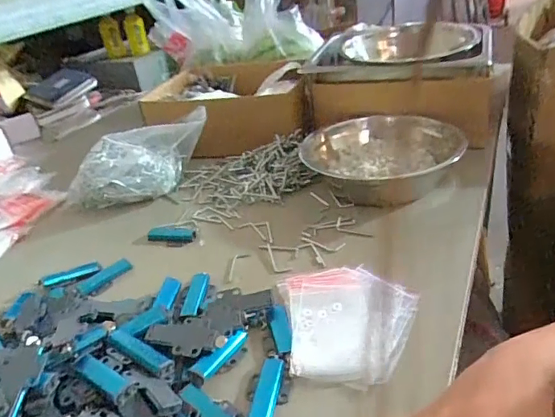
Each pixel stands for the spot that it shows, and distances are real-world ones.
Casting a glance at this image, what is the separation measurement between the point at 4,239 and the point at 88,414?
1.548 ft

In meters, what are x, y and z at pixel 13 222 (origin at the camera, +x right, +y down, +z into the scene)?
(-0.450, 0.024, 0.807)

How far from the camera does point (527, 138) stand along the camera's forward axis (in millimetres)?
796

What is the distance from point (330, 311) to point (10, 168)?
83.0cm

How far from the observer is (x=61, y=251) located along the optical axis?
73.5 centimetres

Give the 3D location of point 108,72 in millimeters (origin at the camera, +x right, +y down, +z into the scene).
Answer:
(-646, -517, 1809)

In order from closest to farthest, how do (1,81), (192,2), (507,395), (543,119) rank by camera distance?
(507,395)
(543,119)
(192,2)
(1,81)

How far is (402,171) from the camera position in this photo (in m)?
0.772

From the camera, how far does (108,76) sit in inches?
72.03

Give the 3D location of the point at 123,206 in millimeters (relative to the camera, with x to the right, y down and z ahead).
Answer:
(-269, -4, 827)

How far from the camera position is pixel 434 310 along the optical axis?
72.3 cm

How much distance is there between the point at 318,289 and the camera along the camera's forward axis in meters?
0.552

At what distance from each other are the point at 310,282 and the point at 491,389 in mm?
286

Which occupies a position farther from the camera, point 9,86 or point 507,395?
point 9,86

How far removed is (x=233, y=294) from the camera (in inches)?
21.42

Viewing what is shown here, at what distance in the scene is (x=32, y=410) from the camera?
1.361 feet

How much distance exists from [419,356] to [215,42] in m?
0.881

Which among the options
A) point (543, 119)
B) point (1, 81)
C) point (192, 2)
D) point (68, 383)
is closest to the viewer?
point (68, 383)

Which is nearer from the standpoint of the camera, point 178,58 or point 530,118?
point 530,118

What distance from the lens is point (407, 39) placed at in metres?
0.970

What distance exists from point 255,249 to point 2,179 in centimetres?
64.6

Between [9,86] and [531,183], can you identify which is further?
[9,86]

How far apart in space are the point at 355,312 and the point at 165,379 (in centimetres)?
20.9
